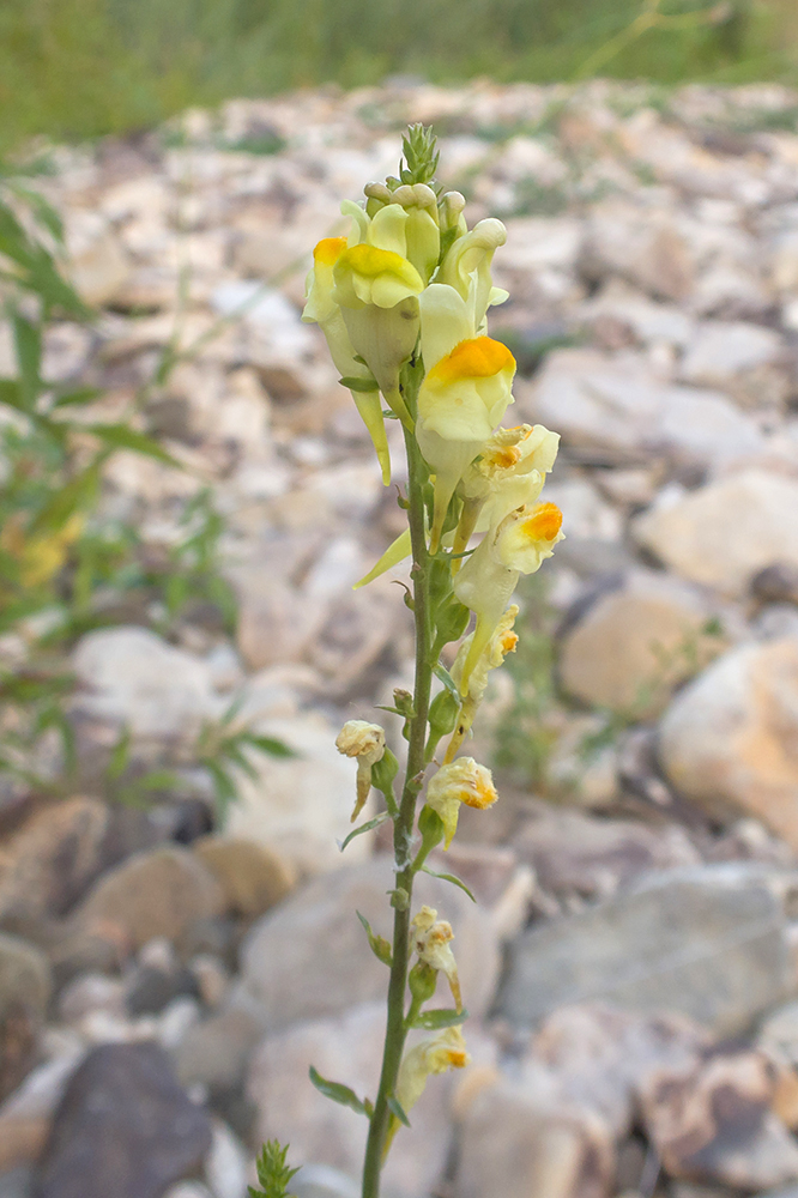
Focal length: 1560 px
From the camera's point of view, which is nearer: the white stone located at (x=635, y=411) or the grey rock located at (x=345, y=948)? Reply in plain English.
Answer:
The grey rock is closer to the camera.
Depth ordering question: the surface at (x=133, y=475) in front of the brown rock located at (x=598, y=852) relative to the camera?
Answer:
No.
From where this photo was taken, how far away is the surface at (x=32, y=894)? In millimetres, please. Reply in plain English.
Answer:
It's about 751 millimetres away.
Let me know the depth of the surface at (x=209, y=867). In millimetres, please. Reply in plain English.
Answer:
755 millimetres.
Estimate the camera's range to the surface at (x=760, y=936). In millimetres, please. Reply in plain English.
Answer:
675 millimetres, roughly.
